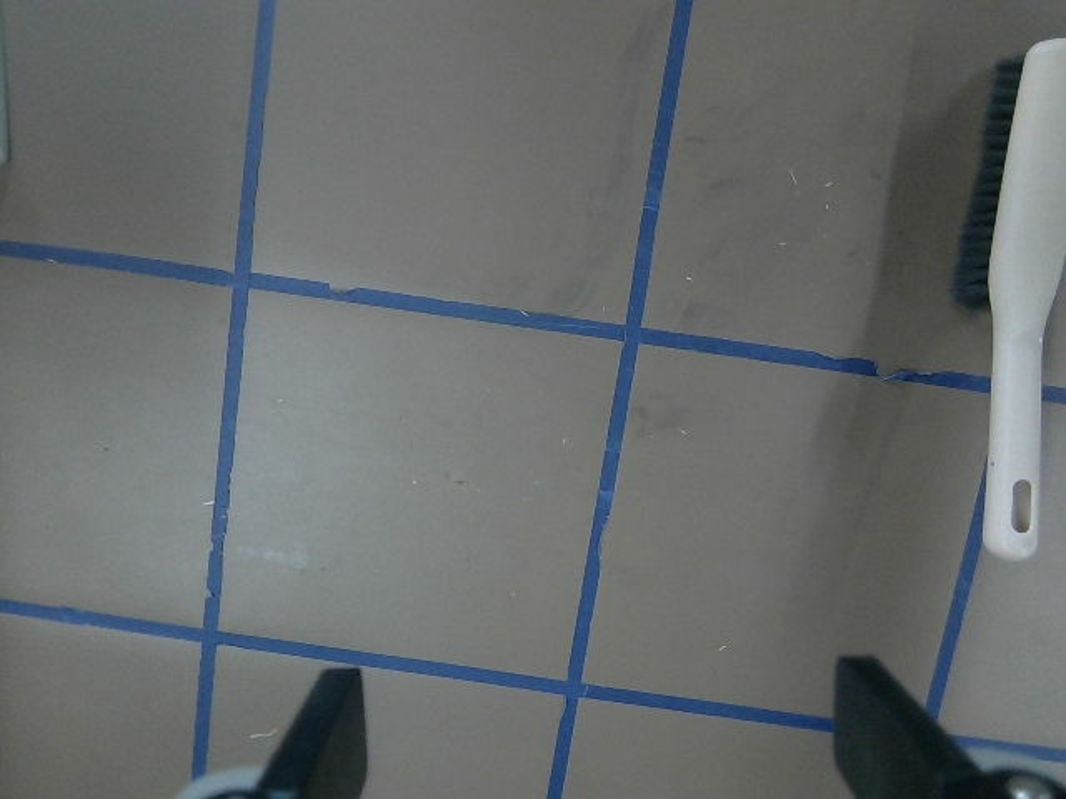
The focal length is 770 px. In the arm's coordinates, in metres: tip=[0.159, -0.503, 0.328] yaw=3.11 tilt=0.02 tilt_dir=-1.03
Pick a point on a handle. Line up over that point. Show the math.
Handle: at (1011, 483)
Going straight down, the gripper lands at: (567, 449)
Error right in the image: about 0.231 m
Error up in the image: about -0.010 m
Image right, in the arm's axes = (cos(yaw), sin(yaw)) = (cos(3.11), sin(3.11)) = (-1.000, 0.032)
Image up, in the arm's axes = (-sin(yaw), cos(yaw)) = (-0.032, -1.000)
Move = error right * image right + error up * image up = 0.231 * (-1.000, 0.032) + (-0.010) * (-0.032, -1.000) = (-0.231, 0.017) m
Goal = tip + move = (0.159, -0.503) + (-0.231, 0.017) = (-0.072, -0.486) m
Length of the move = sqrt((-0.231)^2 + 0.017^2) = 0.232 m
Lined up to begin with (within 0.02 m)? 0.232 >= 0.02, so no
